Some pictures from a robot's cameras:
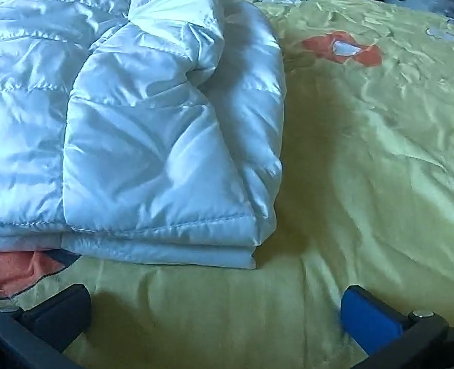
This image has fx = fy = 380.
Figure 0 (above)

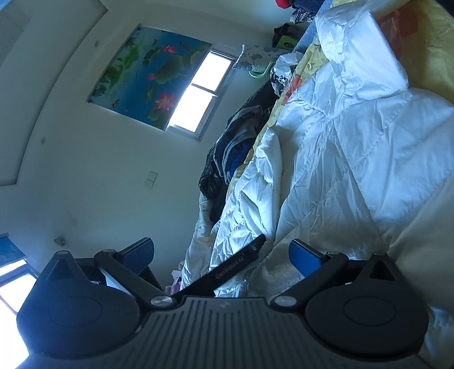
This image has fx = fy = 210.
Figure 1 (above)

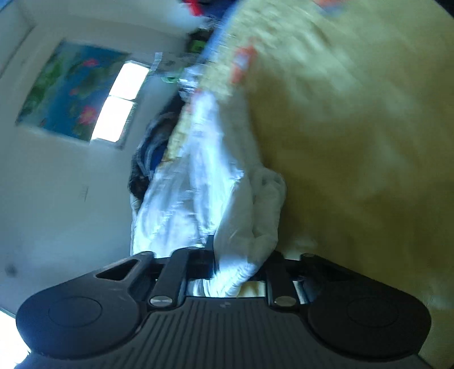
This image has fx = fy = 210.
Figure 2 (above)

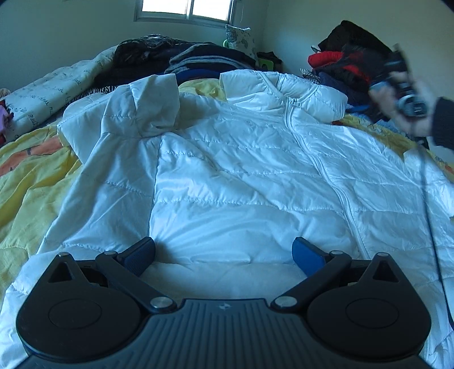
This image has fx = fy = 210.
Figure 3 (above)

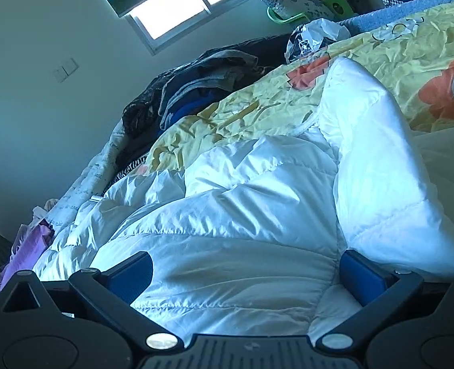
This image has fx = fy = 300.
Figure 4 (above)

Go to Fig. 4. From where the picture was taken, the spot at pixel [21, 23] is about 157.1 centimeters away.
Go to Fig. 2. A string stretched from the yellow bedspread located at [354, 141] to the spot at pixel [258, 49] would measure 23.4 centimeters.
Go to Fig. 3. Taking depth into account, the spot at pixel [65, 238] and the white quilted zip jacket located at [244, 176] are 16.8 centimeters apart.
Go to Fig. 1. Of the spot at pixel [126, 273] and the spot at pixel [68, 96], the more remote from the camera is the spot at pixel [68, 96].
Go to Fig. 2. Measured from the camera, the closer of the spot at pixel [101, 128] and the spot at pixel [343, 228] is the spot at pixel [343, 228].
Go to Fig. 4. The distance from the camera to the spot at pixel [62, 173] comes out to 193.3 centimeters.
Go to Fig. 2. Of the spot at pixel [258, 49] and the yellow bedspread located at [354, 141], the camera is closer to the yellow bedspread located at [354, 141].
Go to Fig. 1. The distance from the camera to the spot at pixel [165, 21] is 204.3 centimeters.
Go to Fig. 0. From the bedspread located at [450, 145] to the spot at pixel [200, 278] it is 21.8 centimeters.
